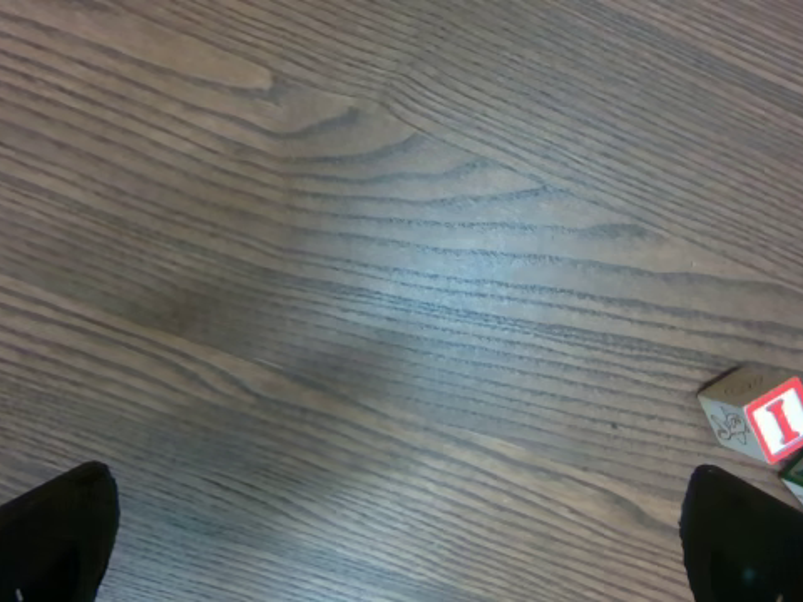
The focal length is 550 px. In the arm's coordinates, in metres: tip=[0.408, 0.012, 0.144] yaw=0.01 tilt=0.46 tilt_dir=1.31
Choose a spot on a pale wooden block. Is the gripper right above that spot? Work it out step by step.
Pale wooden block: at (755, 402)
Spot straight below the gripper: (344, 374)
Offset right in the picture ≈ 0.177 m
Offset up in the picture ≈ -0.009 m
Picture right, in the arm's axes = (cos(yaw), sin(yaw)) = (cos(0.01), sin(0.01)) = (1.000, 0.010)
Picture up, in the arm's axes = (-sin(yaw), cos(yaw)) = (-0.010, 1.000)
Move = offset right * picture right + offset up * picture up = 0.177 * (1.000, 0.010) + (-0.009) * (-0.010, 1.000) = (0.177, -0.007) m
Goal = tip + move = (0.408, 0.012) + (0.177, -0.007) = (0.585, 0.005) m
Length of the move = sqrt(0.177^2 + (-0.007)^2) = 0.177 m
Lined up (within 0.02 m)? 0.177 >= 0.02, so no
